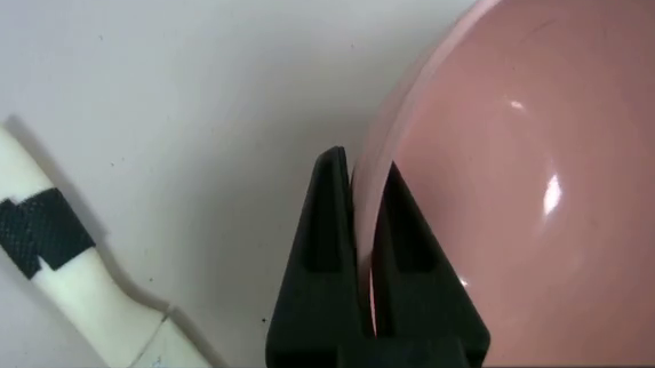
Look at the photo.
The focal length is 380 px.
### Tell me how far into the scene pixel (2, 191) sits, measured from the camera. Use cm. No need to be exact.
roughly 13 centimetres

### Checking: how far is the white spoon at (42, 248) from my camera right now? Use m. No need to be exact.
roughly 0.13 metres

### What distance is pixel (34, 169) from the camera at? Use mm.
roughly 140 millimetres

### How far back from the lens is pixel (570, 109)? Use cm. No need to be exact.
roughly 14 centimetres

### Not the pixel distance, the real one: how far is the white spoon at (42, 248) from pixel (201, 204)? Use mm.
roughly 57 millimetres

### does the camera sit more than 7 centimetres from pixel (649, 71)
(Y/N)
Y

